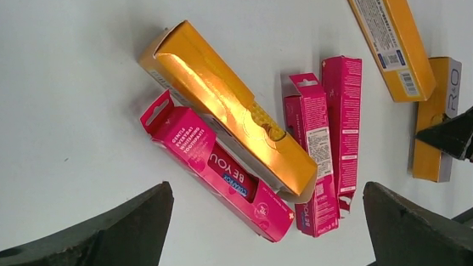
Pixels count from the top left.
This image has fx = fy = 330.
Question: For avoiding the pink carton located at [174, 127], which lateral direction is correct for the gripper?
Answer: Right

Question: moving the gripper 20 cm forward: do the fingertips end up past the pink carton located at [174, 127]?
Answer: Yes

